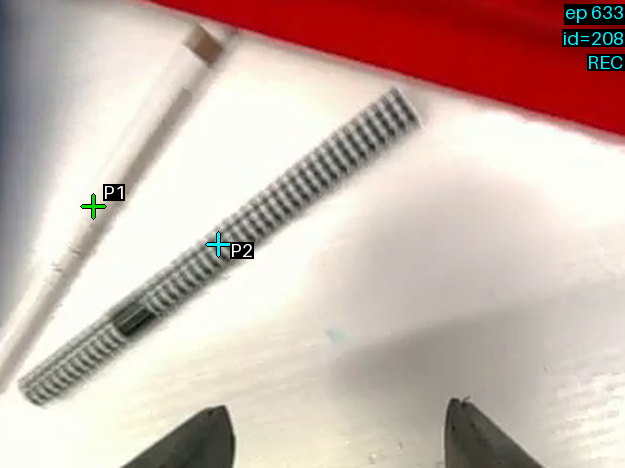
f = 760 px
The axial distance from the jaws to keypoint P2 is 6.5 cm.
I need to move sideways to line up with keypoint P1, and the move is 6.8 cm left.
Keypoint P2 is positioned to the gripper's left.
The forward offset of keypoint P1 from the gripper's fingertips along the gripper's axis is 7.6 cm.
